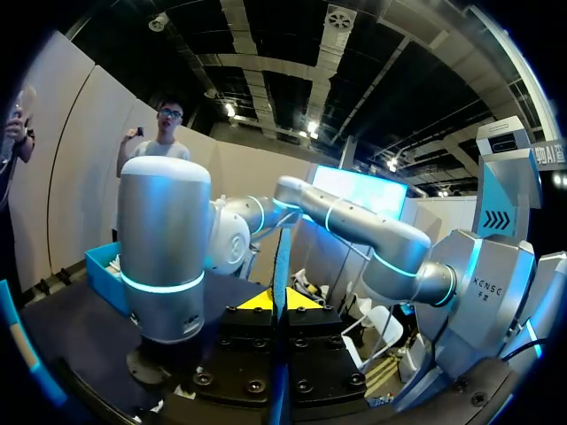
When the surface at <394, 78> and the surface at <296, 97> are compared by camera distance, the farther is the surface at <296, 97>.
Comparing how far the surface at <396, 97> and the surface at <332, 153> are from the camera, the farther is the surface at <332, 153>.
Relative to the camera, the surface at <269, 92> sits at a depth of 15.6ft.
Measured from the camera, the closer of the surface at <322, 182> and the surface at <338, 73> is the surface at <322, 182>.
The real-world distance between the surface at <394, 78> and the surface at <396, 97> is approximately 2.1ft.
